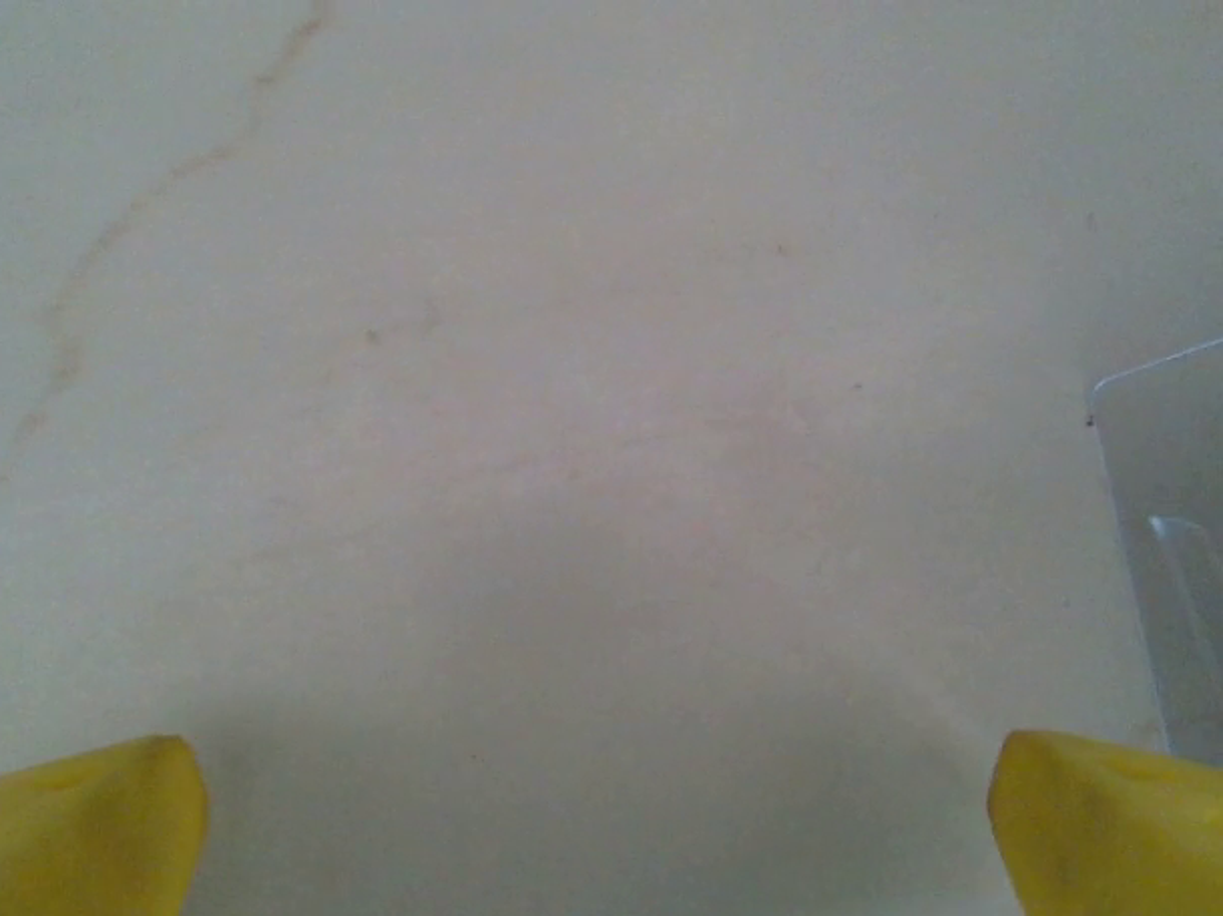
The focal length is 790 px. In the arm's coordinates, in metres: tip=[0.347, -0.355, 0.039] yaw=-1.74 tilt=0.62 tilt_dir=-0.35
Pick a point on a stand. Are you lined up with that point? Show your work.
Stand: at (1163, 543)
Where the gripper would land if lowered vertically: (579, 748)
Error right in the image ≈ 0.090 m
Error up in the image ≈ 0.029 m
Image right, in the arm's axes = (cos(yaw), sin(yaw)) = (cos(-1.74), sin(-1.74)) = (-0.168, -0.986)
Image up, in the arm's axes = (-sin(yaw), cos(yaw)) = (0.986, -0.168)
Move = error right · image right + error up · image up = 0.090 · (-0.168, -0.986) + 0.029 · (0.986, -0.168) = (0.013, -0.094) m
Target = tip + move = (0.347, -0.355) + (0.013, -0.094) = (0.360, -0.449) m
Length of the move = √(0.013² + (-0.094)²) = 0.095 m
Lined up (within 0.02 m)? 0.095 ≥ 0.02, so no
